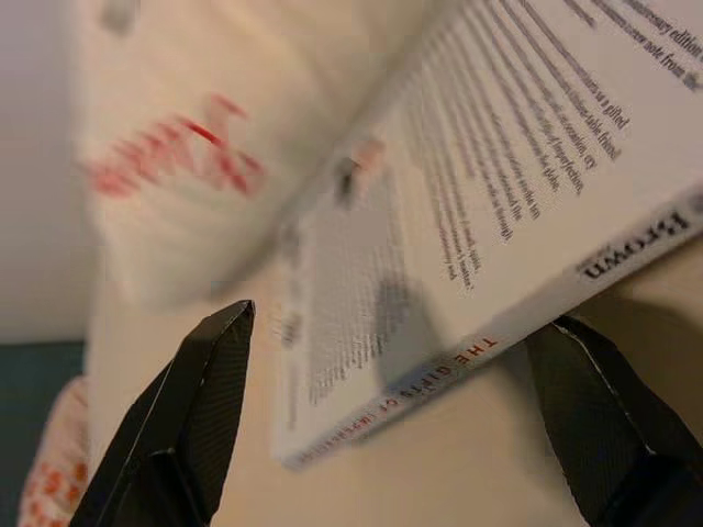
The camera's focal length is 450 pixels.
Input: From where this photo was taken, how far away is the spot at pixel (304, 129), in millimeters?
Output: Roughly 197 mm from the viewpoint.
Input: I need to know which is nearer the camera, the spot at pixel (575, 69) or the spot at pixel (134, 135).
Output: the spot at pixel (575, 69)
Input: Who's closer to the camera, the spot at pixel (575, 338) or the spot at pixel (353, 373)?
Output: The spot at pixel (575, 338) is closer to the camera.
